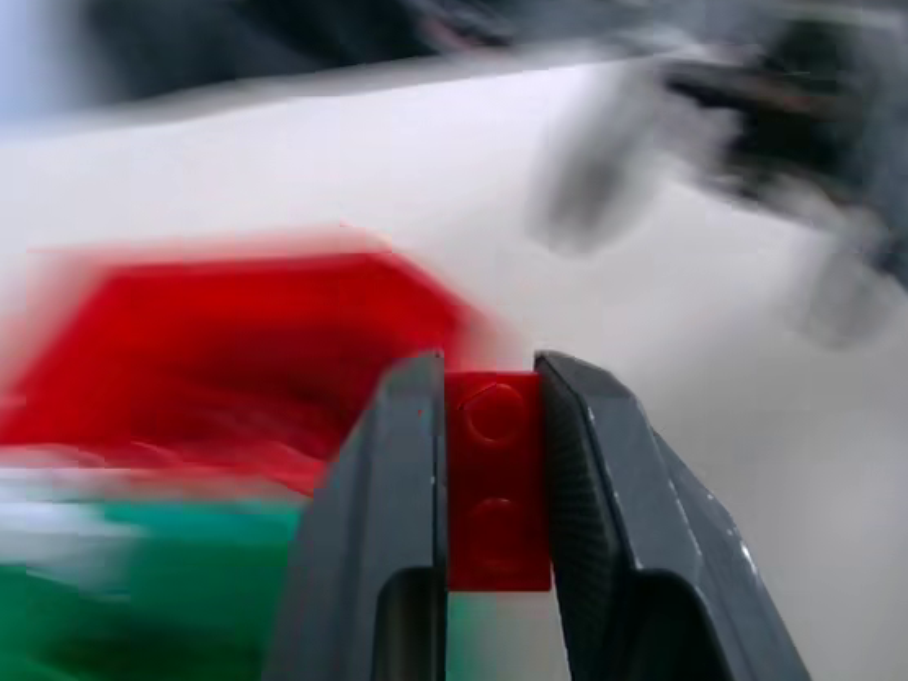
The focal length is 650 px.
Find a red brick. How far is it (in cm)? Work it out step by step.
Pixel: (497, 480)
Edge pixels: (495, 372), (500, 591)
Size in the image = sqrt((500 - 495)^2 + (591 - 372)^2) = 219 px
Actual size: about 2.9 cm
Distance = focal length * actual size / size in the image = 650 * 2.9 / 219 = 8.6 cm
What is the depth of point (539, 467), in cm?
8.7
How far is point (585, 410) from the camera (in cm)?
7.4
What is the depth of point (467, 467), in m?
0.087
